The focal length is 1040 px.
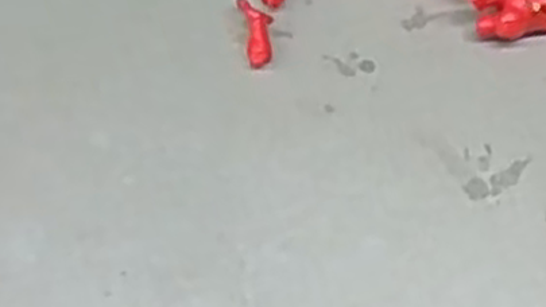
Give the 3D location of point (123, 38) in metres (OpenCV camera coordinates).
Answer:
(-0.045, -0.035, 0.326)

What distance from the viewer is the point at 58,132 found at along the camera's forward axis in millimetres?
311

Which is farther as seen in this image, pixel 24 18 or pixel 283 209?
pixel 24 18

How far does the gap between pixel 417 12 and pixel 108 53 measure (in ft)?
0.31

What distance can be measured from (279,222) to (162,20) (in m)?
0.08

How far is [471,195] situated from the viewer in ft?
0.98

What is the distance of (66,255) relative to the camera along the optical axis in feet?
0.96

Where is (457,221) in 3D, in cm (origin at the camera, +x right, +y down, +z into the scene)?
(5.3, 2.0, 29.6)

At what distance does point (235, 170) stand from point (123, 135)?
0.112 ft

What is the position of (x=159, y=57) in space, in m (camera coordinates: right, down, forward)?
(-0.034, -0.029, 0.323)

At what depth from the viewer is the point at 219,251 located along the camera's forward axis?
294mm

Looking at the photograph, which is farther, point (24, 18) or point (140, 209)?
point (24, 18)

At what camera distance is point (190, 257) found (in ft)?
0.96

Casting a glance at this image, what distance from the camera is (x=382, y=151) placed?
30.7 cm

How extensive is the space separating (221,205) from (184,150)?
21mm

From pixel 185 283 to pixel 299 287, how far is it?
0.102 ft

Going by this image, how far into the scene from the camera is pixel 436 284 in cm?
28.8

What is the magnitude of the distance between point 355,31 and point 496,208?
2.85 inches

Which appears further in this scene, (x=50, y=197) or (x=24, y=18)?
(x=24, y=18)

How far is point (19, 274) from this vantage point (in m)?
0.29

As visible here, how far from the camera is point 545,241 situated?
0.29 meters
